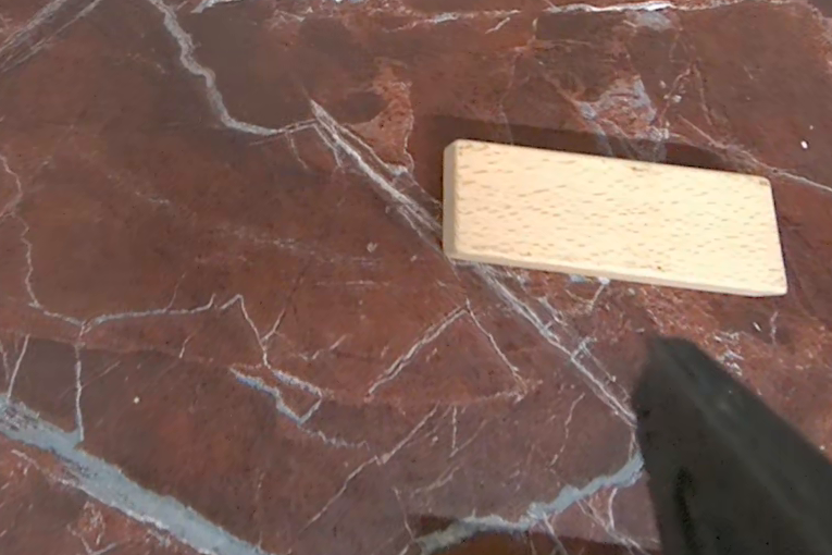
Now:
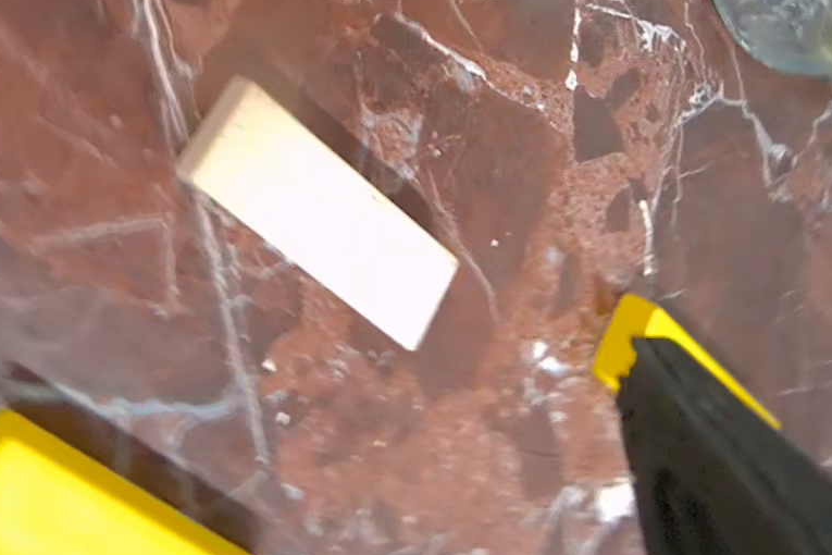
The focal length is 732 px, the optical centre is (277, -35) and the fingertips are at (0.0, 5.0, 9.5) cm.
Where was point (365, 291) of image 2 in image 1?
[701, 266]
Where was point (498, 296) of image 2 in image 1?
out of view
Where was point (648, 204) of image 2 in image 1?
out of view
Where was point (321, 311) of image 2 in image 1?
[672, 313]
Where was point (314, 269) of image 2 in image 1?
[636, 274]
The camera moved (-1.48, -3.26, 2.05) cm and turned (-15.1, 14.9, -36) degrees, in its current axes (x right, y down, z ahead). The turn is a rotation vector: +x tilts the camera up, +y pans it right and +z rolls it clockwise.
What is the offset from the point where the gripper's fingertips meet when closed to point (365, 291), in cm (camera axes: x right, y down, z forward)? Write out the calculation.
In image 1: (701, 266)
Lens distortion: small
Corrected for the turn = (701, 266) rotated by (15.1, -14.9, 36) degrees = (304, 159)
Shift in y = 159 - 291 = -132 px
Pixels from centre = 159 - (-35) = 194 px
Depth = (focal length * move down - pixels from centre * move ahead) / shift = (732 * (-3.26) - 194 * 2.05) / (-132) = (-2386.32 - 397.7) / (-132) = -2784.02 / (-132) = 21.1 cm
Right of the camera ≈ 2.5 cm
Down from the camera ≈ 8.8 cm
From the fingertips = (right, down, depth) - fingertips = (2.5, 8.8, 21.1) - (0.0, 5.0, 9.5) = (2.5, 3.8, 11.6) cm
Is that point where the fingertips would close? no
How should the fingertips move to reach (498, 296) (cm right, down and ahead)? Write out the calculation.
In image 1: out of view, so can't triangulate
Estimated depth ≈ 25.1 cm
Right of the camera ≈ 7.6 cm
Down from the camera ≈ 10.6 cm
From the fingertips = (right, down, depth) - fingertips = (7.6, 10.6, 25.1) - (0.0, 5.0, 9.5) = (7.6, 5.6, 15.6) cm
Is that point where the fingertips would close? no
